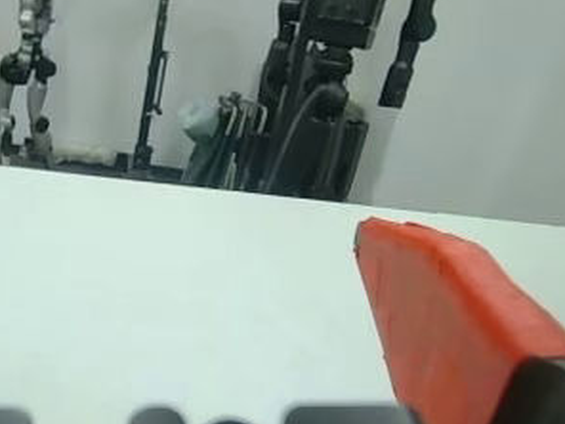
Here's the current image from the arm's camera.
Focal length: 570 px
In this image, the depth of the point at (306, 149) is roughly 303 centimetres.
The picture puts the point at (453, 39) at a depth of 334 centimetres.
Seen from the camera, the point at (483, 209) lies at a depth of 364 centimetres.
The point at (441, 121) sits 345 centimetres from the camera.
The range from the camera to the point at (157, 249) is 47 centimetres.
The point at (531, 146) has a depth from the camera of 359 centimetres.
